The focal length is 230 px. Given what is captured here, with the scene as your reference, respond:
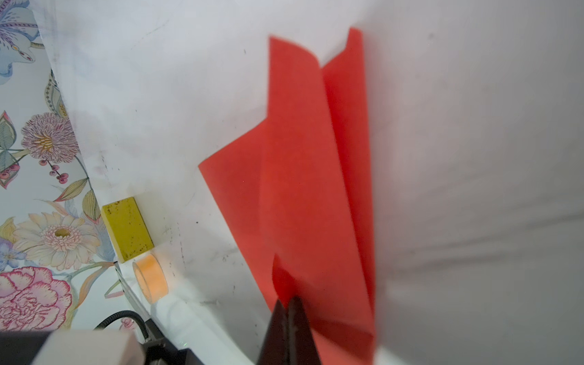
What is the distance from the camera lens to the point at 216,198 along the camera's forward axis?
133 mm

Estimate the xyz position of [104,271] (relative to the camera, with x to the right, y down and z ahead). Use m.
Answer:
(-0.440, 0.195, 0.530)

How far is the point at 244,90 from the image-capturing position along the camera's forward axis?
0.092 m

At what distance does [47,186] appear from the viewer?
0.436m

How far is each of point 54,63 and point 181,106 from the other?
1.286ft

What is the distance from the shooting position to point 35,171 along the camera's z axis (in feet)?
1.380

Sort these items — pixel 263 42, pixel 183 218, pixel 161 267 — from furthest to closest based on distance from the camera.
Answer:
1. pixel 161 267
2. pixel 183 218
3. pixel 263 42

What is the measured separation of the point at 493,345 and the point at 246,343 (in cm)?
14.9

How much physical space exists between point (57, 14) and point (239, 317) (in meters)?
0.373

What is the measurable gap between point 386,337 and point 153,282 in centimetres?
25.9

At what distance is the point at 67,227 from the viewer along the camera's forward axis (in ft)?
1.534

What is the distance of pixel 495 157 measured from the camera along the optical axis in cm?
5.0

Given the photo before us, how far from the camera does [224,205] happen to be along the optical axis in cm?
12.9

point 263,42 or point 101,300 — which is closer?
point 263,42

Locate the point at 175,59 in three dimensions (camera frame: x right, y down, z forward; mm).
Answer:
(-62, -61, 119)

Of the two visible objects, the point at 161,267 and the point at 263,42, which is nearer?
the point at 263,42

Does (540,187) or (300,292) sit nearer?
(540,187)

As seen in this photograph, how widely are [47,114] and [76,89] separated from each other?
21.8 cm

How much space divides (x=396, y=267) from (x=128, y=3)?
0.194 metres

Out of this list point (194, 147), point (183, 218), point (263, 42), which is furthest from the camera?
point (183, 218)

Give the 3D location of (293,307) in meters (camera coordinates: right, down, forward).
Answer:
(0.000, 0.042, 0.084)

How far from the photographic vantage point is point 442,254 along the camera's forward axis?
6.3 centimetres

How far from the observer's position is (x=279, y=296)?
0.317 ft
